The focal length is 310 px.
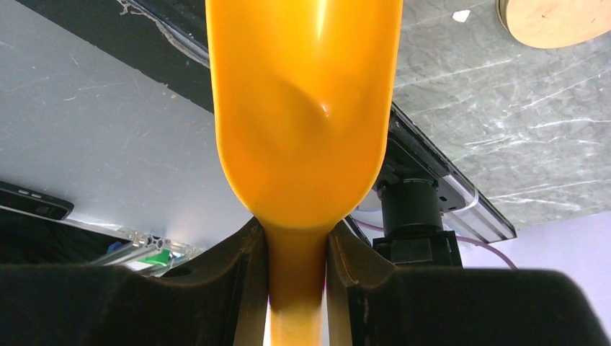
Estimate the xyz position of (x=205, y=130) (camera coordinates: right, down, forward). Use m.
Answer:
(-0.101, -0.039, 0.300)

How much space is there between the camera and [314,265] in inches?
4.66

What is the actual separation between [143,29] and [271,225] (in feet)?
0.58

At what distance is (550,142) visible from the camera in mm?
303

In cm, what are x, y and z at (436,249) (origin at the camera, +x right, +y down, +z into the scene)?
(11.0, 6.8, 27.1)

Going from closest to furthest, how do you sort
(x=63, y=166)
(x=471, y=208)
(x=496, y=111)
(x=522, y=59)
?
(x=522, y=59) < (x=496, y=111) < (x=63, y=166) < (x=471, y=208)

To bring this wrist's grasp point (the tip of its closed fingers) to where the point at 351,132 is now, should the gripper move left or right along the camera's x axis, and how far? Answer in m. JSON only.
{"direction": "right", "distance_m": 0.019}

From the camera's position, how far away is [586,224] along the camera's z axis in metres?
0.46

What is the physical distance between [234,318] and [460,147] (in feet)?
1.00

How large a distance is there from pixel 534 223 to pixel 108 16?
57.8 centimetres

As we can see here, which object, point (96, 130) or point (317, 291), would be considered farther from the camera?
point (96, 130)

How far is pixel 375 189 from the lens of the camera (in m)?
0.38

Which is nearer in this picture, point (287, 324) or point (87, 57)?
point (287, 324)

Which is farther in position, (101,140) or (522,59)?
(101,140)

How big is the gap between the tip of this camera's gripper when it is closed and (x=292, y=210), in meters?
0.04

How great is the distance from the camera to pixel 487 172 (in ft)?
1.16

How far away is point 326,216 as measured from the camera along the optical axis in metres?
0.11

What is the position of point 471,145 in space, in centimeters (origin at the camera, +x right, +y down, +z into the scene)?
(16.1, -2.6, 31.3)

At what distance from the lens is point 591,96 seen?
0.820 ft

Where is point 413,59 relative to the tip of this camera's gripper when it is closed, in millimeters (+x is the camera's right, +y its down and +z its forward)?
(80, -100, 77)

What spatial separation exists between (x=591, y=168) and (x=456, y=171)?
0.14 meters

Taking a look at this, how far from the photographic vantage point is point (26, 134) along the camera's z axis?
1.036 feet

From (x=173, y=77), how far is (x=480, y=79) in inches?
9.37

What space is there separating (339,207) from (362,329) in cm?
5.9

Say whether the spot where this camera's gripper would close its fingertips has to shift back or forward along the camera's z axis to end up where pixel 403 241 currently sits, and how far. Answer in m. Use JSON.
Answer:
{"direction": "forward", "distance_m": 0.141}

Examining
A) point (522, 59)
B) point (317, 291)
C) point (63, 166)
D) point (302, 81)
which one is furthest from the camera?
point (63, 166)

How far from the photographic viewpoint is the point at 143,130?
0.993 ft
